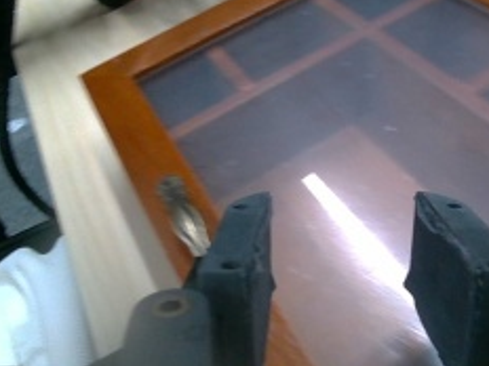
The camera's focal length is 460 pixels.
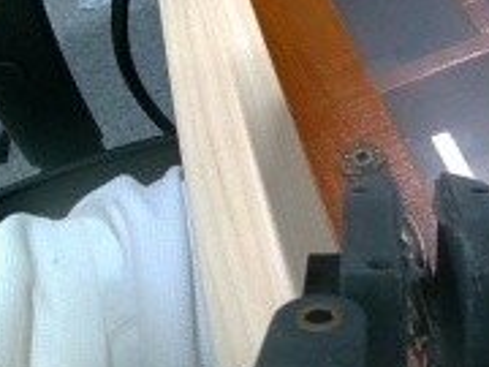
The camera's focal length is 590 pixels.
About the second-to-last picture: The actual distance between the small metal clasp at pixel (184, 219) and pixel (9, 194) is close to 139.8 cm.
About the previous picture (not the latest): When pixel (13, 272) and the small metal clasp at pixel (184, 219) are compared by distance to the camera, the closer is the small metal clasp at pixel (184, 219).
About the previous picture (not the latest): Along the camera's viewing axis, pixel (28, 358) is 30.6 cm out.
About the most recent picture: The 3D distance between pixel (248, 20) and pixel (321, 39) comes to 11.4 cm.
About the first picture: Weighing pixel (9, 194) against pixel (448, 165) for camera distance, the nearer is pixel (448, 165).
